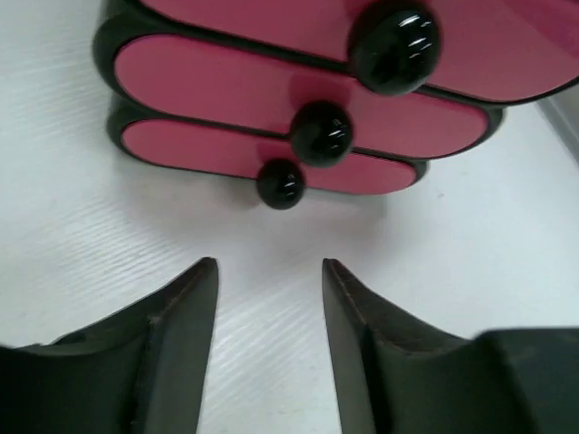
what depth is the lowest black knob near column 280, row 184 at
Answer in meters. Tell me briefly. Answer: Close to 0.217 meters.
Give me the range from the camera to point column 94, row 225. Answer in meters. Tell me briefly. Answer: Around 0.219 meters.
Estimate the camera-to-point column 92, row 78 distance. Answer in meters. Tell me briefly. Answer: 0.244 meters from the camera.
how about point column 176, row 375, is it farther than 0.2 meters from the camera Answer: No.
